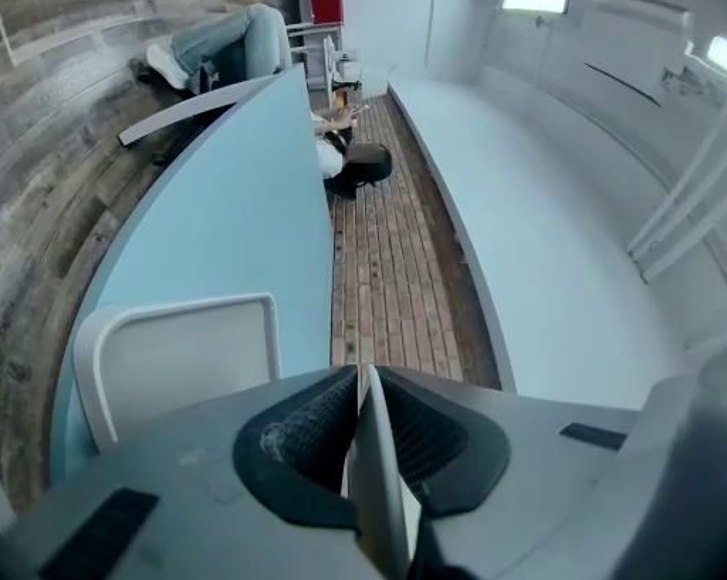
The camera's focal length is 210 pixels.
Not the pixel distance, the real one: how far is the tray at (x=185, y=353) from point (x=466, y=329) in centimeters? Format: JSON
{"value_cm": 94.8}
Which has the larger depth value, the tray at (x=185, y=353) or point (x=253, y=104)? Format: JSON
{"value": "point (x=253, y=104)"}
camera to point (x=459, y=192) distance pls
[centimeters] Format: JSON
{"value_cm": 107.3}
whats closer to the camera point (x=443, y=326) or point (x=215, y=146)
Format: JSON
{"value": "point (x=215, y=146)"}
